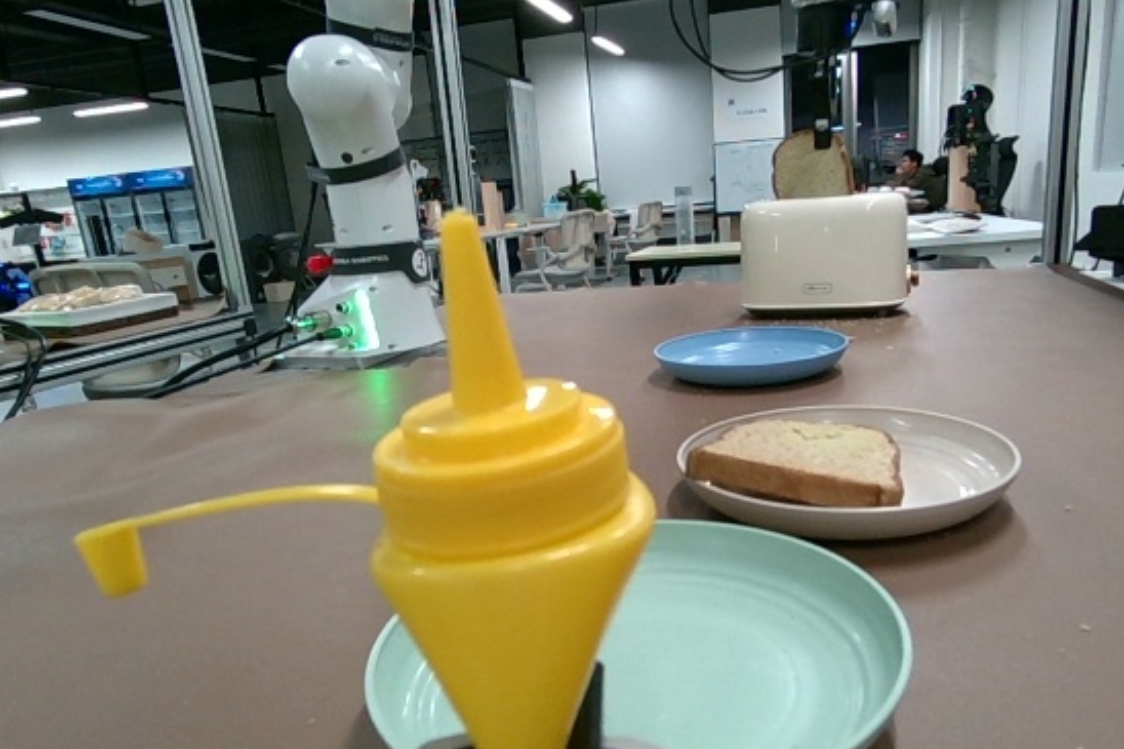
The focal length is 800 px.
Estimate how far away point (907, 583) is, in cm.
36.9
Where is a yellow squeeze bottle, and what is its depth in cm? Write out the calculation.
Pixel: (517, 514)
Endpoints: (384, 532), (617, 595)
Apparent span = √((617 − 384)² + (595 − 532)²) = 241 px
True span ≈ 3.5 cm
Distance = focal length × true span ÷ apparent span = 800 × 3.5 ÷ 241 = 11.6 cm
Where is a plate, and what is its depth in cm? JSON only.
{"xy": [755, 651], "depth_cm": 31.4}
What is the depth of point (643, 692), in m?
0.295
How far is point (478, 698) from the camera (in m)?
0.113
